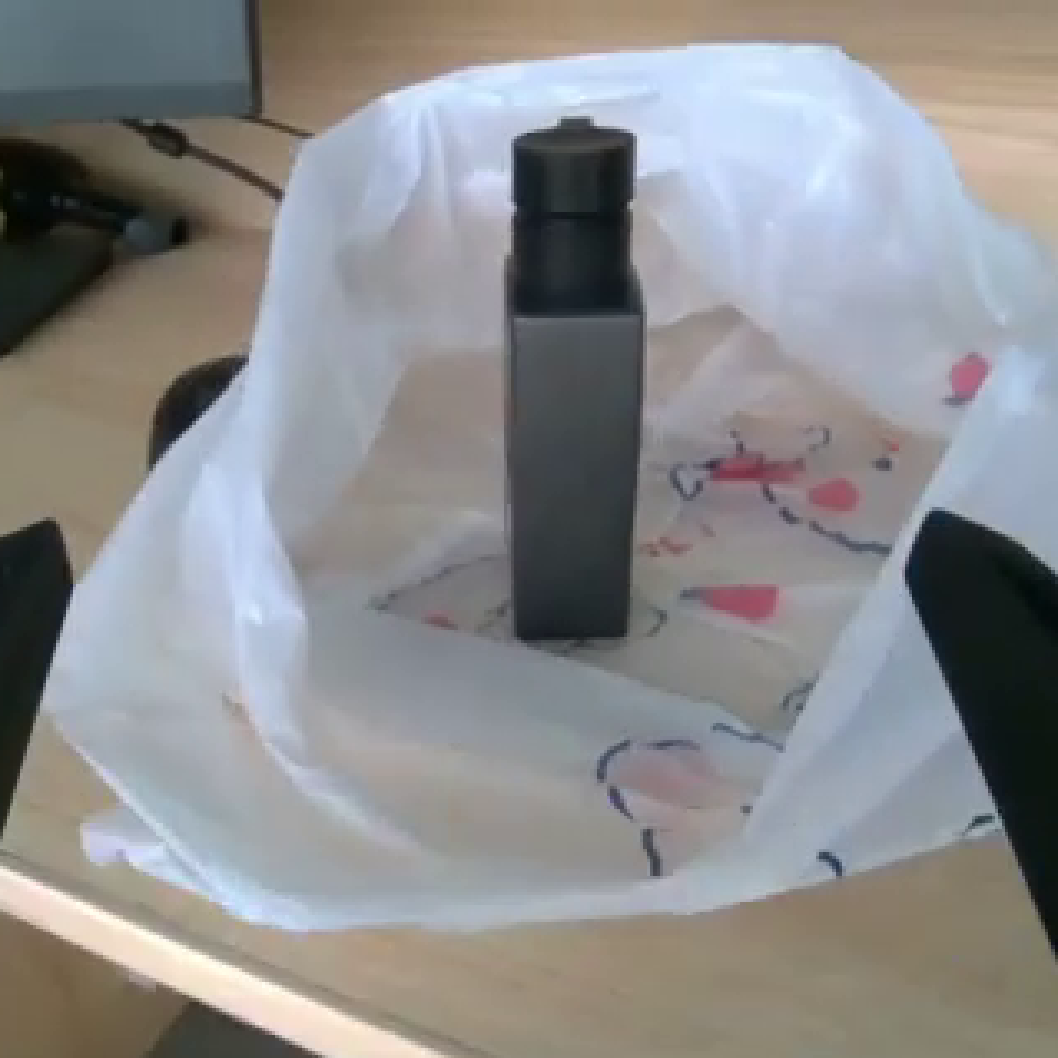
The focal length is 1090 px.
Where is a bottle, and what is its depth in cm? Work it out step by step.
Location: (572, 396)
Edges: (570, 639), (580, 122)
Size in the image = √((580 - 570)² + (639 - 122)²) = 517 px
Actual size ≈ 14.2 cm
Distance from the camera = focal length · actual size / size in the image = 1090 · 14.2 / 517 = 29.9 cm
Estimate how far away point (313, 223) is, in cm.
36.9
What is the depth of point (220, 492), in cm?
27.3
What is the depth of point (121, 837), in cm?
21.8
